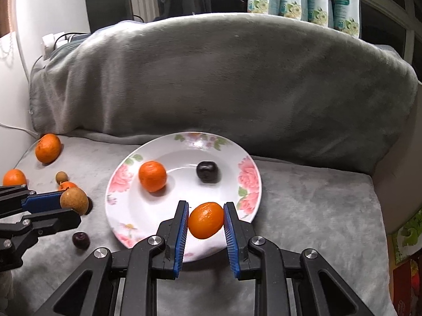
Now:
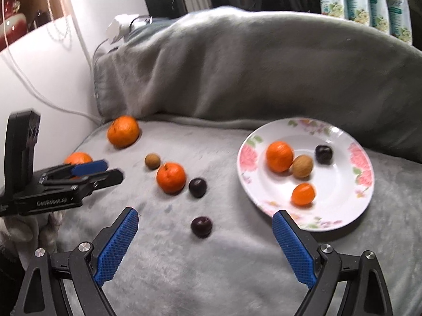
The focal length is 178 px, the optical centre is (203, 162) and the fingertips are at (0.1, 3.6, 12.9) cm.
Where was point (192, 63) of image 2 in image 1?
[92, 83]
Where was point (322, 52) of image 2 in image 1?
[205, 56]
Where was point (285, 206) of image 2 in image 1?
[144, 229]
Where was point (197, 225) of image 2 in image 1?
[76, 240]
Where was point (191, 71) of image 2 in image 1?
[93, 90]
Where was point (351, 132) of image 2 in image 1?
[252, 143]
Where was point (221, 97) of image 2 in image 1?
[117, 115]
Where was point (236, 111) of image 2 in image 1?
[133, 126]
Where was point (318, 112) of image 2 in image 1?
[211, 123]
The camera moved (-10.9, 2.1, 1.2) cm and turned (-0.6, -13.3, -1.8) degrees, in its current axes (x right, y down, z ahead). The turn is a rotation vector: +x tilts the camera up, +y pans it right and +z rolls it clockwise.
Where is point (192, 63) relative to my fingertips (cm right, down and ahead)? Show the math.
Same point in image 1: (92, 83)
Lens distortion: too large to triangulate
Depth by eye ≈ 26.6 cm
Right of the camera ≈ -2.0 cm
Down from the camera ≈ -16.5 cm
From the fingertips = (right, down, depth) − fingertips = (-2.0, -16.5, 26.6) − (0.1, 3.6, 12.9) = (-2.1, -20.1, 13.7) cm
Between the fingers? no
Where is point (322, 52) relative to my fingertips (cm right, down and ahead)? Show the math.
Same point in image 1: (205, 56)
Lens distortion: too large to triangulate
Depth by eye ≈ 15.8 cm
Right of the camera ≈ 15.5 cm
Down from the camera ≈ -14.3 cm
From the fingertips = (right, down, depth) − fingertips = (15.5, -14.3, 15.8) − (0.1, 3.6, 12.9) = (15.4, -17.9, 2.9) cm
Between the fingers? no
